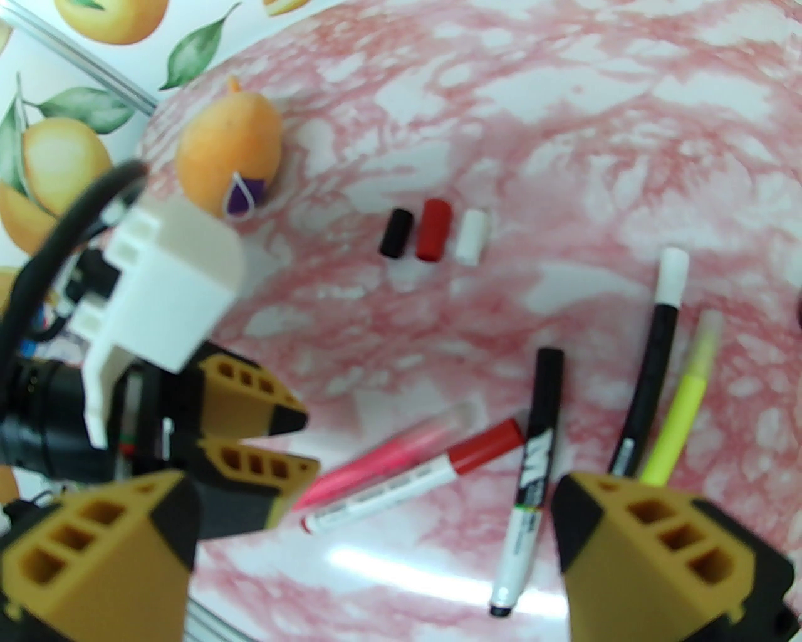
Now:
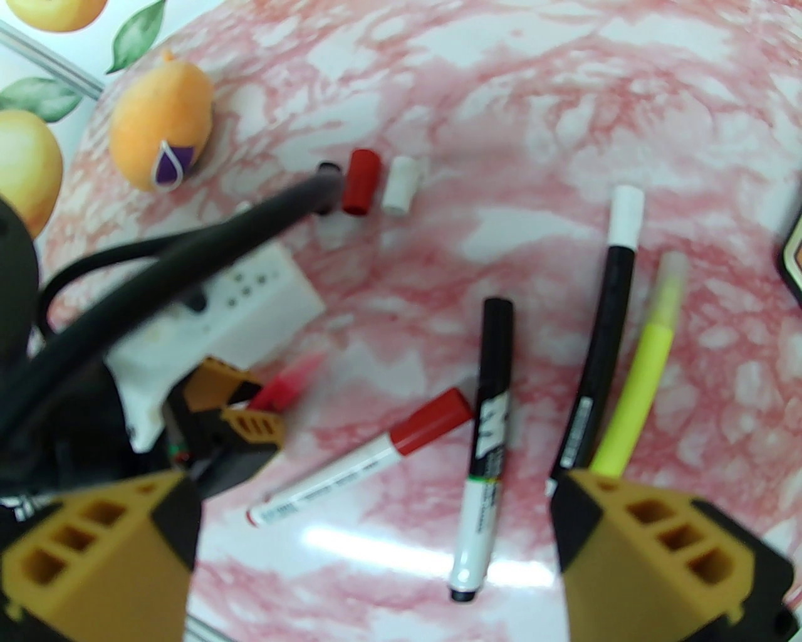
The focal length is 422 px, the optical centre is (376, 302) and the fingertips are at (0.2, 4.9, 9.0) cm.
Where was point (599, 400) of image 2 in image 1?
[640, 442]
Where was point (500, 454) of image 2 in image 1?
[541, 486]
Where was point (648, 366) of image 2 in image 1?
[683, 412]
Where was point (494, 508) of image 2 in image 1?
[533, 534]
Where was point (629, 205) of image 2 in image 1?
[675, 267]
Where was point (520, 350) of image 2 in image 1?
[573, 395]
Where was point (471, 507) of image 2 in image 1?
[513, 532]
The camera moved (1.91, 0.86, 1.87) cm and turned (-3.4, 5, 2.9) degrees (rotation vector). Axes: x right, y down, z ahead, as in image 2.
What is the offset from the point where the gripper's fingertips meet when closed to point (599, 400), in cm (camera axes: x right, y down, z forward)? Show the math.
Same point in image 1: (640, 442)
Lens distortion: small
Without the rotation = (640, 442) rotated by (3.4, -5, -2.9) degrees = (593, 397)
Disparity in x = 593 − 599 = -6 px, too small to triangulate
Estimated depth ≈ 15.1 cm
Right of the camera ≈ 9.2 cm
Down from the camera ≈ 4.1 cm
From the fingertips = (right, down, depth) − fingertips = (9.2, 4.1, 15.1) − (0.2, 4.9, 9.0) = (9.0, -0.8, 6.1) cm
Between the fingers? no
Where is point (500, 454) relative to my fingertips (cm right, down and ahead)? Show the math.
Same point in image 1: (541, 486)
Lens distortion: too large to triangulate
Estimated depth ≈ 16.4 cm
Right of the camera ≈ 5.3 cm
Down from the camera ≈ 6.5 cm
From the fingertips = (right, down, depth) − fingertips = (5.3, 6.5, 16.4) − (0.2, 4.9, 9.0) = (5.1, 1.6, 7.4) cm
Between the fingers? no
